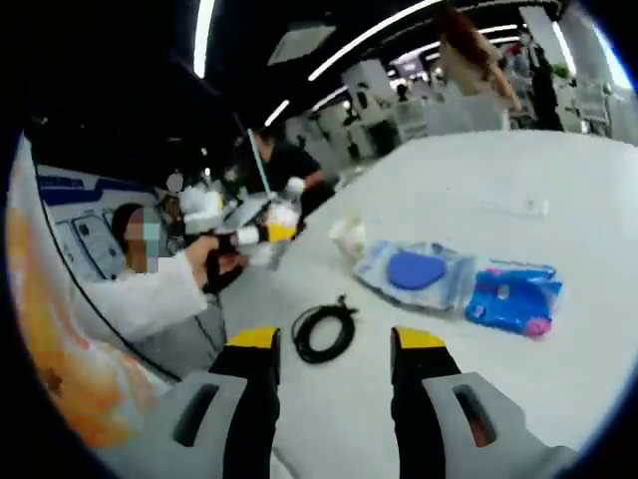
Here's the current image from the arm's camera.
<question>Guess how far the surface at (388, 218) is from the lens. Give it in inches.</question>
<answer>Looks like 20.7 inches.</answer>
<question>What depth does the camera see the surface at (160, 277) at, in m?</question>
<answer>Depth: 0.225 meters.</answer>
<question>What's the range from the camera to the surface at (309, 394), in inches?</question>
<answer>The depth is 9.5 inches.</answer>
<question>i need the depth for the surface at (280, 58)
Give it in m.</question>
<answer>Estimated at 2.560 meters.</answer>
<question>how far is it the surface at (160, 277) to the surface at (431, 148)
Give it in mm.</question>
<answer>Somewhere around 996 millimeters.</answer>
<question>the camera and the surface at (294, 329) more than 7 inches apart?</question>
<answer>yes</answer>
